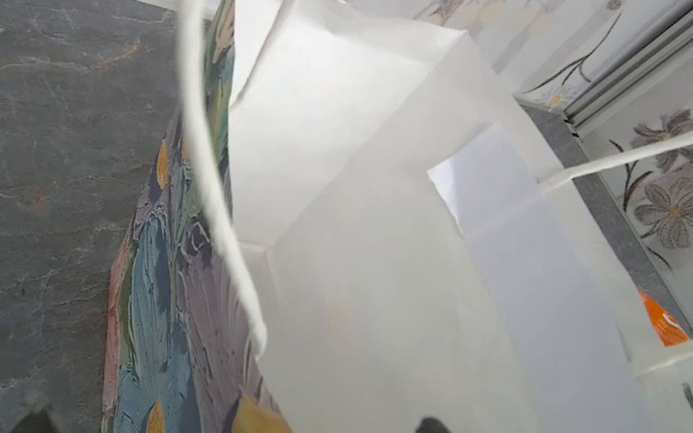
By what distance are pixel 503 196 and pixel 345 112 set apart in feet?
0.28

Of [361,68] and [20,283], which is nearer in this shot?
[361,68]

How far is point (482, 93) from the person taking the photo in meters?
0.25

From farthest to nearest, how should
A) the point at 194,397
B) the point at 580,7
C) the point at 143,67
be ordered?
the point at 580,7 → the point at 143,67 → the point at 194,397

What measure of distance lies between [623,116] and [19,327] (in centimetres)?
96.5

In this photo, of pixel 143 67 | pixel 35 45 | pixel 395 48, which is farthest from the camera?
pixel 143 67

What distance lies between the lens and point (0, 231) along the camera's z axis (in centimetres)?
31.2

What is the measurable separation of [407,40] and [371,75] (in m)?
0.02

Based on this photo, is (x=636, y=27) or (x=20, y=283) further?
(x=636, y=27)

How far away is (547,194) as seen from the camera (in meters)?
0.25

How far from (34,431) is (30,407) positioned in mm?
262

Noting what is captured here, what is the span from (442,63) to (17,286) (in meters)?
0.30

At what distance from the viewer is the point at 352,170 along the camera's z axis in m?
0.31

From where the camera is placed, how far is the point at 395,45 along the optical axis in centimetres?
22.9

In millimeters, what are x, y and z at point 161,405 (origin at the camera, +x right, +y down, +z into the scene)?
(-71, 67, 182)

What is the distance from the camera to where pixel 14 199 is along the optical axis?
32.8 cm

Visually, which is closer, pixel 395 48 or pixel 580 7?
pixel 395 48

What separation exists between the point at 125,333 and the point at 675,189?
0.89 m

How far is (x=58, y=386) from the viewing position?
11.65 inches

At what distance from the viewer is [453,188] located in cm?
27.9

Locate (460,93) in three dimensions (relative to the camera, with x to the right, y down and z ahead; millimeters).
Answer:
(54, -58, 255)

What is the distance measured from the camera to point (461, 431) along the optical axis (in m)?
0.27

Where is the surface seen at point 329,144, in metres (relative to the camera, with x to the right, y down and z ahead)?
(-0.012, -0.040, 0.287)
